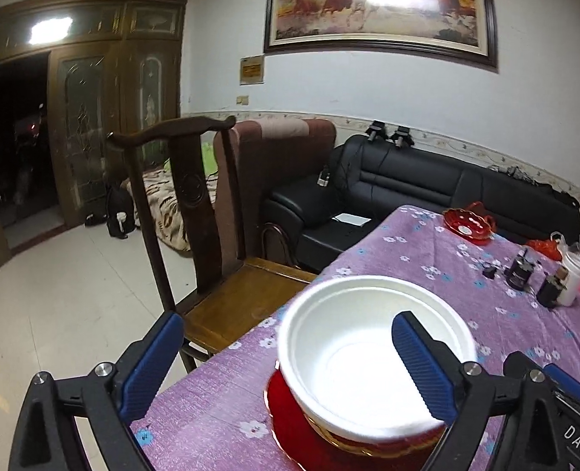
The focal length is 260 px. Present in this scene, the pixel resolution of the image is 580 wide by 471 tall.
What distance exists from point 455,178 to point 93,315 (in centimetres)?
231.7

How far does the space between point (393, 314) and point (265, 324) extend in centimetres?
17.9

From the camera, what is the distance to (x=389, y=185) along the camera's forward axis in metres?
1.541

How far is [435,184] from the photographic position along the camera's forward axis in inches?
54.66

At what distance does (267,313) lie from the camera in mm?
730

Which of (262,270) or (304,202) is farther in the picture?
(304,202)

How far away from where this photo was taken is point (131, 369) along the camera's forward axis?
0.065 m

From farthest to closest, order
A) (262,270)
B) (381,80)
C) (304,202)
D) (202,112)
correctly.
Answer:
(202,112) → (381,80) → (304,202) → (262,270)

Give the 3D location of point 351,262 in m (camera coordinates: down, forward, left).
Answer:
(0.050, 0.476, -0.114)

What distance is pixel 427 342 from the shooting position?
8.2 centimetres

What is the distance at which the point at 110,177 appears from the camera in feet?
7.839

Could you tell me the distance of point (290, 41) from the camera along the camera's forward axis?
180.1 cm

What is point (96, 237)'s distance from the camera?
1962mm

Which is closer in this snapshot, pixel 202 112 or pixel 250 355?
pixel 250 355

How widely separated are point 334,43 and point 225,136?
5.057ft

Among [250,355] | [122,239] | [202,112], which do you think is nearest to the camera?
[250,355]

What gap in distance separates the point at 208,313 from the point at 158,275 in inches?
7.61

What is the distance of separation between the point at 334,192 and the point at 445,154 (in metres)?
0.840

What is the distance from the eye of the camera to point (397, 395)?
0.566 ft

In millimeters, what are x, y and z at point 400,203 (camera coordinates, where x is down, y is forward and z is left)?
(-197, 1481, -669)

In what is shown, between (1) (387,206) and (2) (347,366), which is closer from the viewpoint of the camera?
(2) (347,366)

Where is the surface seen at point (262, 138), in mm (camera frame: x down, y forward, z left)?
(-503, 1294, 142)

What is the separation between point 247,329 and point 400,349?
628mm
